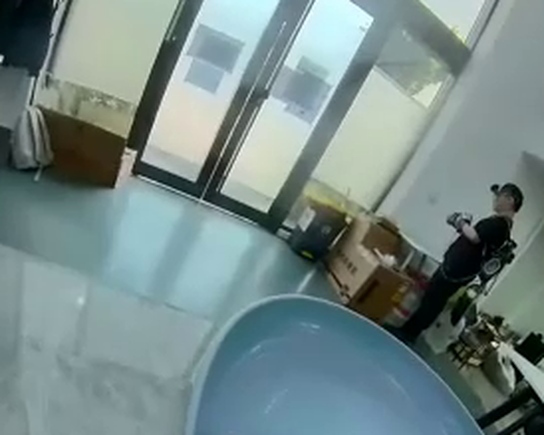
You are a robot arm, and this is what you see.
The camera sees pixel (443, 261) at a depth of 263 cm.
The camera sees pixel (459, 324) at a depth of 284 cm.
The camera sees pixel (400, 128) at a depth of 320 cm.
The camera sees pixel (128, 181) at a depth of 246 cm.
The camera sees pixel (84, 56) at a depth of 224 cm.
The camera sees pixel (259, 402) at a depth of 12 cm.
